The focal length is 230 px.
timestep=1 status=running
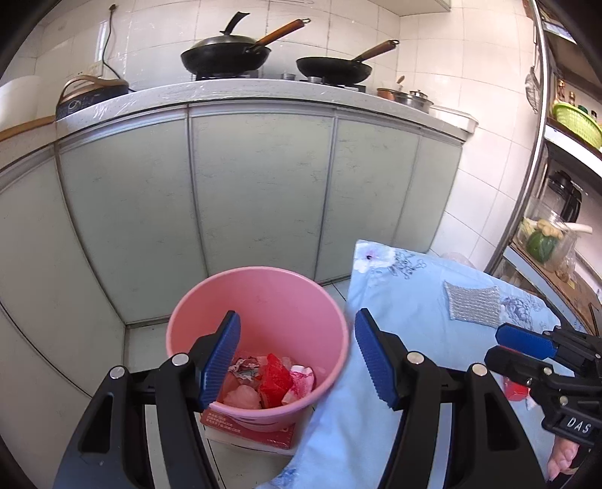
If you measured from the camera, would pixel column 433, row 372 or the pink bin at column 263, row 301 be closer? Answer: pixel column 433, row 372
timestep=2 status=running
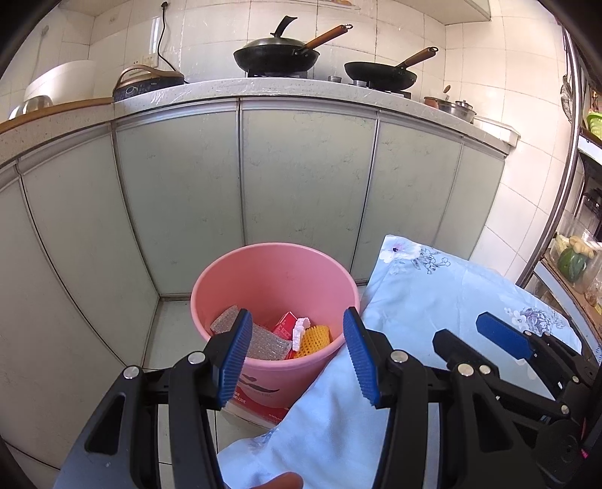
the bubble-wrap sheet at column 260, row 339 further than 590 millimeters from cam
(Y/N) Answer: N
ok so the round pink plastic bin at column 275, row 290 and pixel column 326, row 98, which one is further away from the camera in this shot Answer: pixel column 326, row 98
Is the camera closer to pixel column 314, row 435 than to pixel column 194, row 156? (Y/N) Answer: Y
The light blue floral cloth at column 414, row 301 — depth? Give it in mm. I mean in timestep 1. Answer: 331
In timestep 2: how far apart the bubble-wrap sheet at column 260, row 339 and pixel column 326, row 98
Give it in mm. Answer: 600
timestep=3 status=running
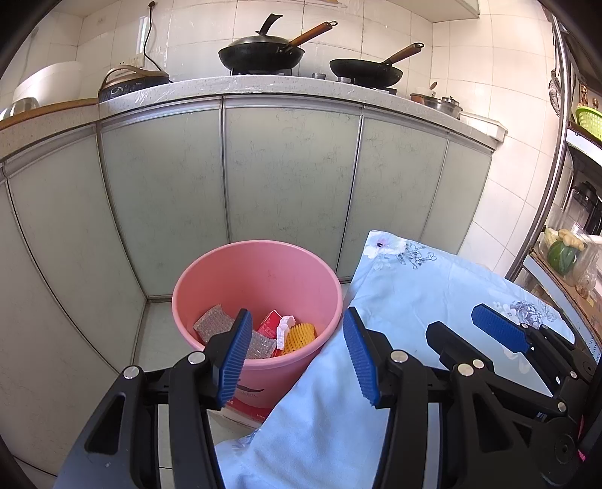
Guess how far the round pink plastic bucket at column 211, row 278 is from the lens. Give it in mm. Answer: 357
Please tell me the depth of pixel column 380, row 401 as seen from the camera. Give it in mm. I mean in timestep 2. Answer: 64
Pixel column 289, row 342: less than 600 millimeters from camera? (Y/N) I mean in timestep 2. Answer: Y
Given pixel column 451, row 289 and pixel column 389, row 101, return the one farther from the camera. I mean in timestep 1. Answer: pixel column 389, row 101
